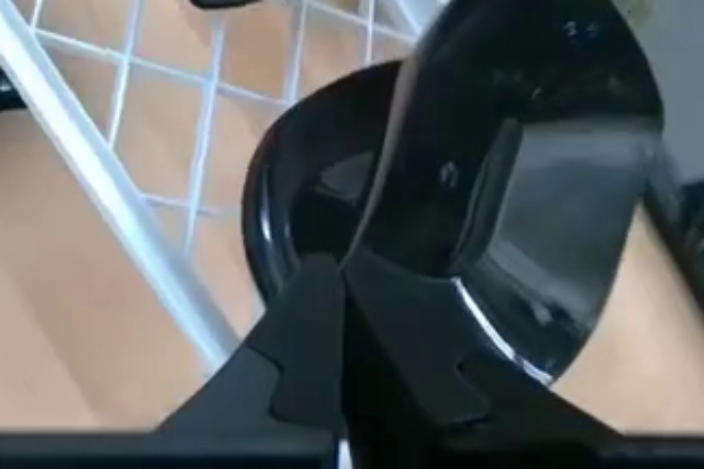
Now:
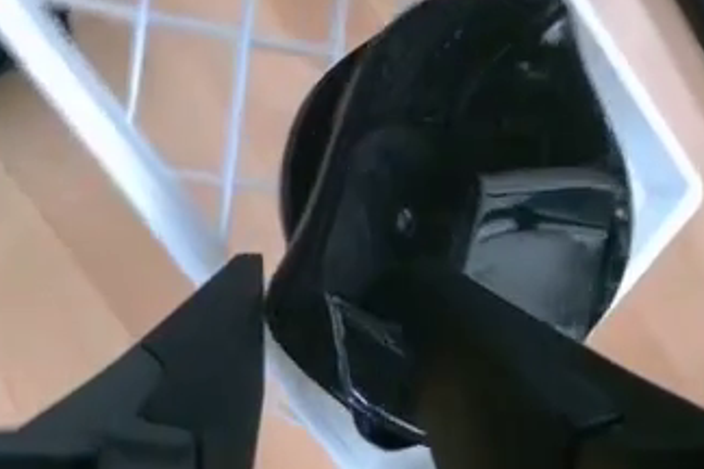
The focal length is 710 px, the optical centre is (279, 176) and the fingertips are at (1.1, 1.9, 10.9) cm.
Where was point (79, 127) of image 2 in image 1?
[66, 146]
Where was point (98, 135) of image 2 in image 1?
[83, 156]
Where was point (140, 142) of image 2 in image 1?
[118, 166]
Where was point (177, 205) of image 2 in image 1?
[149, 224]
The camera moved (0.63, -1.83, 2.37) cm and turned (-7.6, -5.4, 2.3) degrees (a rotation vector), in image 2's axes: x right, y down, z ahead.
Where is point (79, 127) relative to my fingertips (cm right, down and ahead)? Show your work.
In image 1: (66, 146)
Lens distortion: small
Corrected for the turn = (66, 146) rotated by (7.6, 5.4, -2.3) degrees = (132, 60)
Shift in y = 60 - 127 = -67 px
Pixels from centre = 60 - 176 = -116 px
Depth = (focal length × move down - pixels from centre × move ahead) / shift = (710 × (-1.83) - (-116) × 2.37) / (-67) = (-1299.3 - (-274.92)) / (-67) = -1024.38 / (-67) = 15.3 cm
Right of the camera = (x - centre x) × depth / focal length = (79 - 279) × 15.3 / 710 = -4.3 cm
Down from the camera = (y - centre y) × depth / focal length = (127 - 176) × 15.3 / 710 = -1.1 cm
Offset = (right, down, depth) - fingertips = (-4.3, -1.1, 15.3) - (1.1, 1.9, 10.9) = (-5.4, -3.0, 4.4) cm
Between the fingers? no
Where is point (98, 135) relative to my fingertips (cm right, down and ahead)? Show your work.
In image 1: (83, 156)
Lens distortion: small
Corrected for the turn = (83, 156) rotated by (7.6, 5.4, -2.3) degrees = (149, 69)
Shift in y = 69 - 135 = -66 px
Pixels from centre = 69 - 176 = -107 px
Depth = (focal length × move down - pixels from centre × move ahead) / shift = (710 × (-1.83) - (-107) × 2.37) / (-66) = (-1299.3 - (-253.59)) / (-66) = -1045.71 / (-66) = 15.8 cm
Right of the camera = (x - centre x) × depth / focal length = (98 - 279) × 15.8 / 710 = -4.0 cm
Down from the camera = (y - centre y) × depth / focal length = (135 - 176) × 15.8 / 710 = -0.9 cm
Offset = (right, down, depth) - fingertips = (-4.0, -0.9, 15.8) - (1.1, 1.9, 10.9) = (-5.1, -2.8, 4.9) cm
Between the fingers? no
